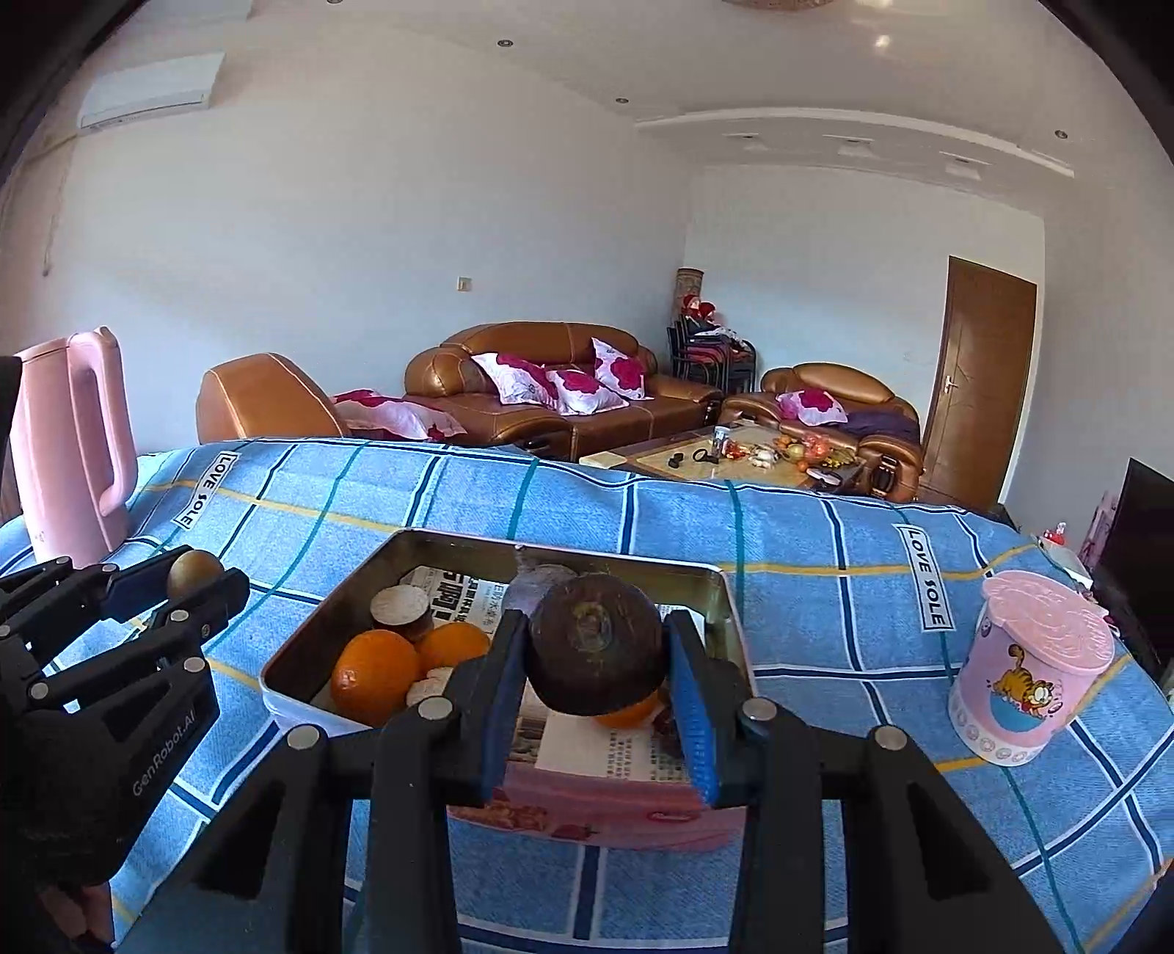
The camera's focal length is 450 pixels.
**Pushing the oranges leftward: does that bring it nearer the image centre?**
No

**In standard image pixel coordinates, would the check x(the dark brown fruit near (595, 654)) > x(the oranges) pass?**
Yes

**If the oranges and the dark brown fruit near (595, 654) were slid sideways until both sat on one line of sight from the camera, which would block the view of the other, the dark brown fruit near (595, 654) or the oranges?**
The dark brown fruit

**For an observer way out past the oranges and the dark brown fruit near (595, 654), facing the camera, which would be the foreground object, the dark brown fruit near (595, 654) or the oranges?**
The oranges

